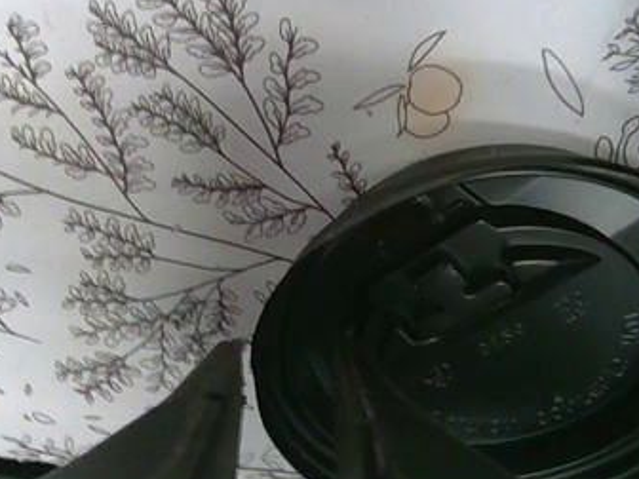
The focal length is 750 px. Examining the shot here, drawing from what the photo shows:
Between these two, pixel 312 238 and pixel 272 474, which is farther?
pixel 272 474

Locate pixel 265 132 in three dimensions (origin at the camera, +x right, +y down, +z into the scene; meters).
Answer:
(-0.010, -0.019, 0.136)

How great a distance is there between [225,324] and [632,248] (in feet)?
0.270

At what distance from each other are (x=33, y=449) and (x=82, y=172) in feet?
0.279

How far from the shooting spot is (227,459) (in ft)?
0.357

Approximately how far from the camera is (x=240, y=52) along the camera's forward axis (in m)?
0.129

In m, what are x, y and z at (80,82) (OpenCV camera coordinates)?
(-0.043, -0.028, 0.133)

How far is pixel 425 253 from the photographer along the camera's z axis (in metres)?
0.140

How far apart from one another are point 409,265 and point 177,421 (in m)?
0.058

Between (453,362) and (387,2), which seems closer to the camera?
(387,2)

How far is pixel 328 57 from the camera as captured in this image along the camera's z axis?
0.421 feet

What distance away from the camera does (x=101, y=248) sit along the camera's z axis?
5.98 inches

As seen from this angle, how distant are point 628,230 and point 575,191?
0.045ft

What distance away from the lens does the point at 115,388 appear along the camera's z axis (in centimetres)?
17.3

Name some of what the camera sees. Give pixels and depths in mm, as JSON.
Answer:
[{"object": "round black sip lid", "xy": [541, 322], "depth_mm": 146}]

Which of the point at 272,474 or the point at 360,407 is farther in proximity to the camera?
the point at 272,474

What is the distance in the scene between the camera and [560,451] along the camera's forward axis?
0.524 feet

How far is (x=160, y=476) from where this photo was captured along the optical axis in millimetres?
80
